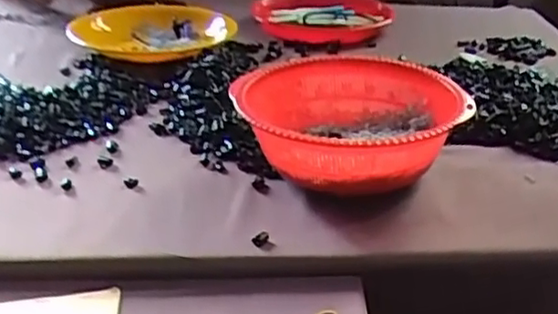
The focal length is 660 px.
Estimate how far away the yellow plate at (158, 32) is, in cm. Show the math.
Endpoints: (65, 33), (237, 33)
Real size ≈ 23.8 cm
Size in pixels = 237 − 65 = 172 px
Depth = focal length × real size ÷ size in pixels = 660 × 23.8 ÷ 172 = 91.3 cm
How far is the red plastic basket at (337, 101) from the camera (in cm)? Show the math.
Endpoints: (230, 99), (474, 101)
Real size ≈ 26.0 cm
Size in pixels = √((474 − 230)² + (101 − 99)²) = 244 px
Depth = focal length × real size ÷ size in pixels = 660 × 26.0 ÷ 244 = 70.3 cm
